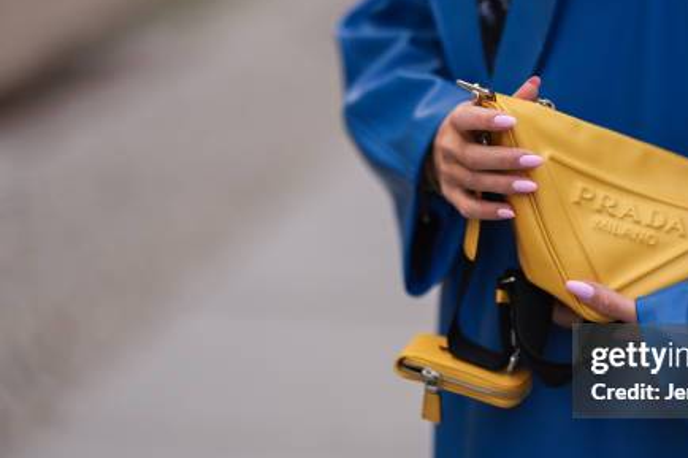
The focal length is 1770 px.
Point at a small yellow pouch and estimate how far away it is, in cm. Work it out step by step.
Pixel: (457, 376)
Edge pixels: (398, 360), (527, 395)
Apparent span = √((527 - 398)² + (395 - 360)²) = 134 px
Actual span ≈ 9.0 cm
Depth = focal length · actual span / apparent span = 1770 · 9.0 / 134 = 118.9 cm
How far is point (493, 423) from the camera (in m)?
1.241
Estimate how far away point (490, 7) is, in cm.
120.6
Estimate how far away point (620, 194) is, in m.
1.113
